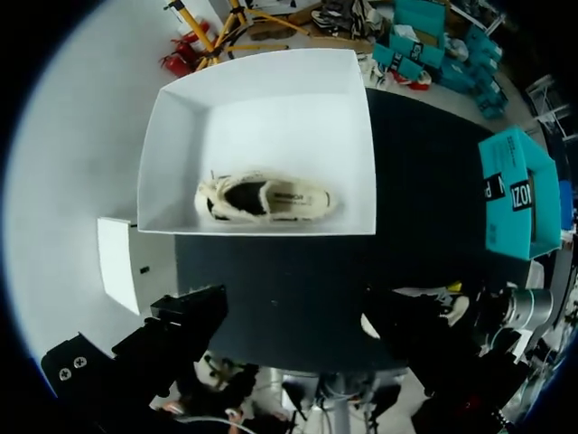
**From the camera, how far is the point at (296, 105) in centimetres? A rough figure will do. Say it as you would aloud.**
Thirty-five centimetres

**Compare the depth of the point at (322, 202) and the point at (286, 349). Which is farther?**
The point at (286, 349)

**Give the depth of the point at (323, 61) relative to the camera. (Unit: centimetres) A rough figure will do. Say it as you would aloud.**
Twenty-three centimetres

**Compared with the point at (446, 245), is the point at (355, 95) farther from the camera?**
No

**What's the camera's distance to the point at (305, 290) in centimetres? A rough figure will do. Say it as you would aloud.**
Thirty-six centimetres

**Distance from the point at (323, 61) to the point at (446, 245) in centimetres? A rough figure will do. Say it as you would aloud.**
Forty-four centimetres

